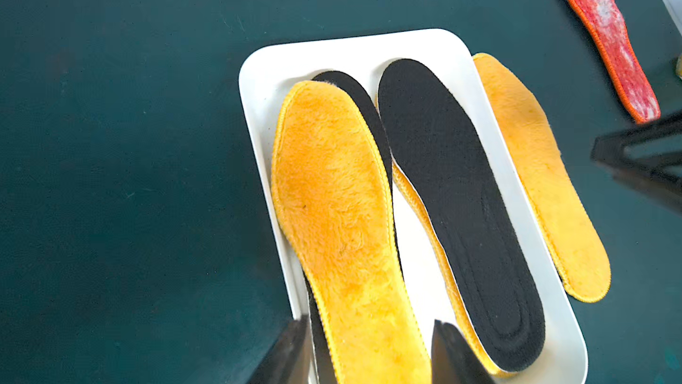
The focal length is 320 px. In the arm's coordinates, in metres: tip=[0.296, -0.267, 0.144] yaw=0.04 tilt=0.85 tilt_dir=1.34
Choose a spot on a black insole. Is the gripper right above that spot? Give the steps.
Black insole: pixel (435, 144)
Going straight down, the gripper lands at: (323, 312)
Error right in the image ≈ 0.082 m
Error up in the image ≈ 0.111 m
Image right, in the arm's axes = (cos(yaw), sin(yaw)) = (cos(0.04), sin(0.04)) = (0.999, 0.040)
Image up, in the arm's axes = (-sin(yaw), cos(yaw)) = (-0.040, 0.999)
Move = error right × image right + error up × image up = 0.082 × (0.999, 0.040) + 0.111 × (-0.040, 0.999) = (0.077, 0.114) m
Goal = tip + move = (0.296, -0.267) + (0.077, 0.114) = (0.373, -0.153) m
Length of the move = √(0.077² + 0.114²) = 0.138 m
Lined up (within 0.02 m)? 0.138 ≥ 0.02, so no
